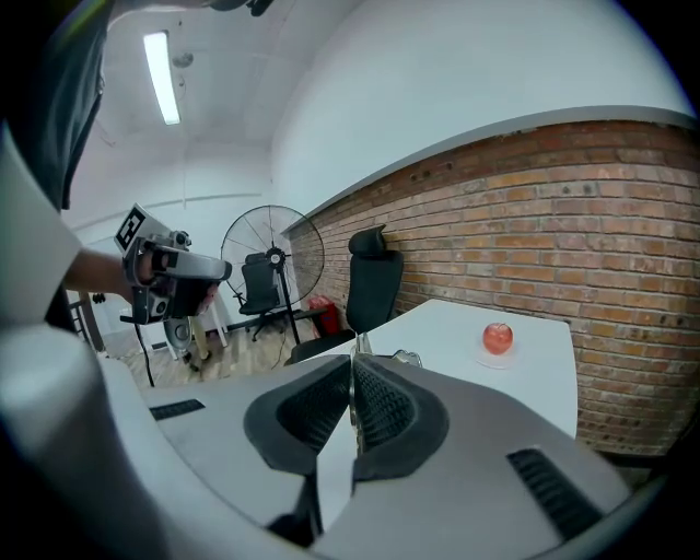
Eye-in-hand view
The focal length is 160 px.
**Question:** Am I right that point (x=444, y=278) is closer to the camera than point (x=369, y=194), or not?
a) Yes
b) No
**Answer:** a) Yes

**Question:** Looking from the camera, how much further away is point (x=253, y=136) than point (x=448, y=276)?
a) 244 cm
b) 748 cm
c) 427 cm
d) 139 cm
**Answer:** d) 139 cm

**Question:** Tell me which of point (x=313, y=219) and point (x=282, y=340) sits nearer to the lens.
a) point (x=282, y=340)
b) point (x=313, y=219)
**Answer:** b) point (x=313, y=219)

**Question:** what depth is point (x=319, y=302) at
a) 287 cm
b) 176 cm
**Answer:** b) 176 cm

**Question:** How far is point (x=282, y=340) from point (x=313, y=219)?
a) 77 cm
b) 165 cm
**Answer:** b) 165 cm

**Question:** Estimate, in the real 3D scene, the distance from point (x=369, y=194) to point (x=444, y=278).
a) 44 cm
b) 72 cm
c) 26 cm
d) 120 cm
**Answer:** b) 72 cm

